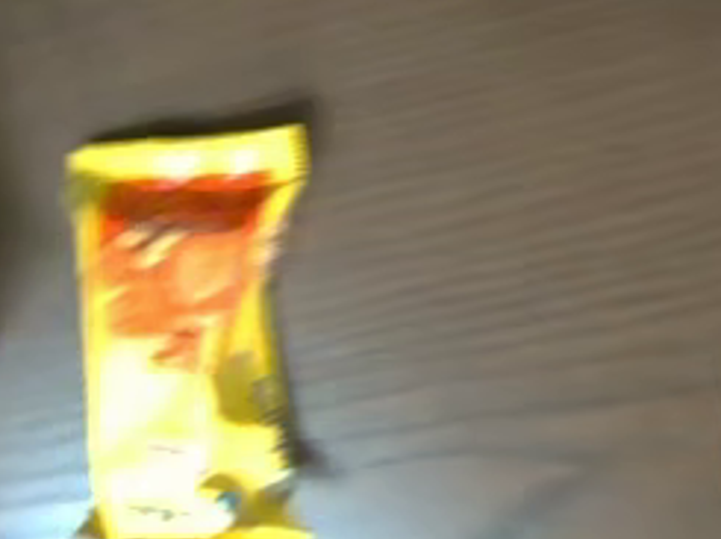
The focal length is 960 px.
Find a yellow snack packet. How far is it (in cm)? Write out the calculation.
Location: (180, 201)
Edge pixels: (83, 354), (278, 354)
Size in pixels = 278 − 83 = 195 px
Real size ≈ 5.3 cm
Distance = focal length × real size / size in pixels = 960 × 5.3 / 195 = 26.1 cm
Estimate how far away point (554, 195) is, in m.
0.265
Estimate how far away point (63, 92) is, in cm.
27.2
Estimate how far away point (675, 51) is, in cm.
25.9
